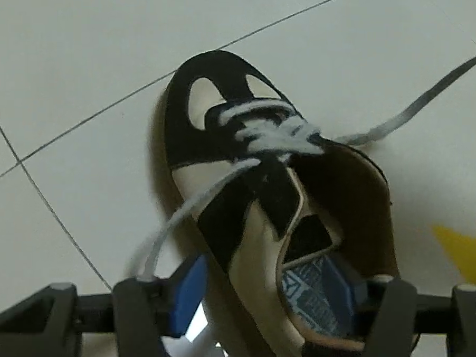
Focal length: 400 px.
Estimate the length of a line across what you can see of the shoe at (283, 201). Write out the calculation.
Real size ≈ 10.3 cm
Endpoints: (203, 243), (367, 158)
Size in the image = √((367 - 203)² + (243 - 158)²) = 185 px
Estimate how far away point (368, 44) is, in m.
0.42
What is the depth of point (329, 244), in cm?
22.8
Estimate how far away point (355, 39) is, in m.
0.42
